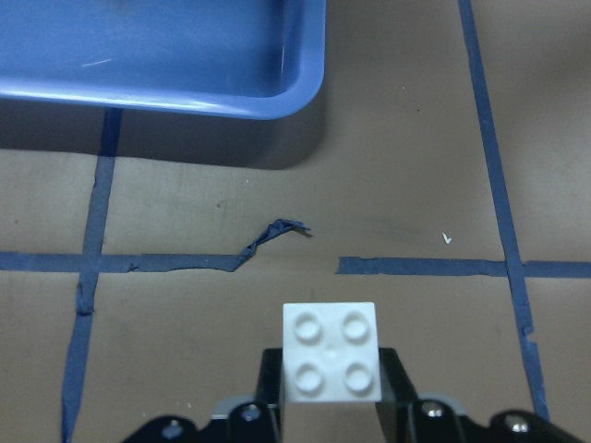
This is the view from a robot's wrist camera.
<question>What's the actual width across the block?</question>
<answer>roughly 3.2 cm</answer>
